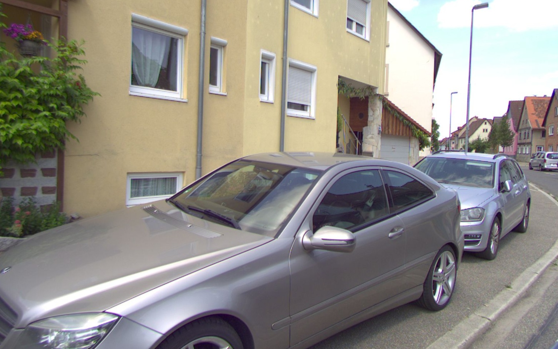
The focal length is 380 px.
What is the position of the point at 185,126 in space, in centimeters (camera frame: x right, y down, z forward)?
(-184, -91, 734)

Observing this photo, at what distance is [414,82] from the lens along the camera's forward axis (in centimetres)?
2262

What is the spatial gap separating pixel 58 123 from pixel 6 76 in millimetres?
844

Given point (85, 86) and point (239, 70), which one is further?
point (239, 70)

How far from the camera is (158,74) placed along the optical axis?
8.56m

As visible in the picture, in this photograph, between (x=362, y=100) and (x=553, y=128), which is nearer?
(x=362, y=100)

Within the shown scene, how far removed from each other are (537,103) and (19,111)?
8212 centimetres

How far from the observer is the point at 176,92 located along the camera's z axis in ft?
23.9

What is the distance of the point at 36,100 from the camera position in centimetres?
484

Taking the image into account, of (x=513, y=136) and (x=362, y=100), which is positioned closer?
(x=362, y=100)

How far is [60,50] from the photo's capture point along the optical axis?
505 cm

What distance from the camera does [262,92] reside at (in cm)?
911

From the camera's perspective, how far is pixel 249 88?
856 cm

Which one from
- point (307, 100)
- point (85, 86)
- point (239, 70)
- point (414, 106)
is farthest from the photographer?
point (414, 106)

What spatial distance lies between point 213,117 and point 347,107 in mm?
7843

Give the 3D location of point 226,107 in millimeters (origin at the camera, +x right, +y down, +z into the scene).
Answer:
(-1140, -1384, 8079)

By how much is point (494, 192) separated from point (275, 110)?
16.8 feet

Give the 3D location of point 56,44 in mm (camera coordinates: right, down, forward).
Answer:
(-3090, -1726, 5057)

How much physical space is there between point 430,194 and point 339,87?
26.6 feet

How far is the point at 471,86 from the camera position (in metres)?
18.3

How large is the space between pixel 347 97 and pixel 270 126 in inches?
244

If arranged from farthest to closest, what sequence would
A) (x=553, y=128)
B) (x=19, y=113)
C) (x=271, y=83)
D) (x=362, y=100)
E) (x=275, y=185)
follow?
(x=553, y=128) > (x=362, y=100) > (x=271, y=83) > (x=19, y=113) > (x=275, y=185)

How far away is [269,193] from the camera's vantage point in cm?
395
